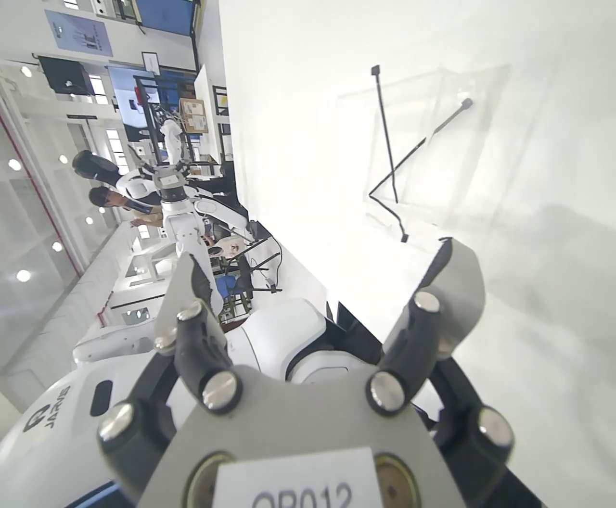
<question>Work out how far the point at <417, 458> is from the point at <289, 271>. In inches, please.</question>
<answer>Just about 86.7 in.</answer>
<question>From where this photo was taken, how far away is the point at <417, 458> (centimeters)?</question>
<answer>4.7 cm, roughly.</answer>
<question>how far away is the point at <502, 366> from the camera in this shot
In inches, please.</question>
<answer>Close to 5.6 in.</answer>
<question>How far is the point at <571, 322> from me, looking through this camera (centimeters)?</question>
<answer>It's about 11.0 cm away.</answer>
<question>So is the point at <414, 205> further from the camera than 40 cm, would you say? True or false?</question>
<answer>false</answer>
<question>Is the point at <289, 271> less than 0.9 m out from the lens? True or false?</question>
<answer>false</answer>
